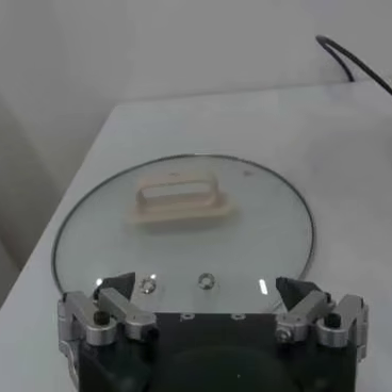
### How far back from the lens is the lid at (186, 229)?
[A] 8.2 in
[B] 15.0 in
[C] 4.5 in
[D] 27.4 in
B

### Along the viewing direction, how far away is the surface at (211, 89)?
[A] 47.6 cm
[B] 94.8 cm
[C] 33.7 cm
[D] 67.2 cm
D

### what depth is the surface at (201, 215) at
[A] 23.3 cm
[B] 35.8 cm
B

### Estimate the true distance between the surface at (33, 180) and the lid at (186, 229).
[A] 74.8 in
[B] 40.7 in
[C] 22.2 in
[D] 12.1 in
C

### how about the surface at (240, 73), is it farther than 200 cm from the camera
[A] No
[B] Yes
A

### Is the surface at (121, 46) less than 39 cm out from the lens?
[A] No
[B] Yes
A

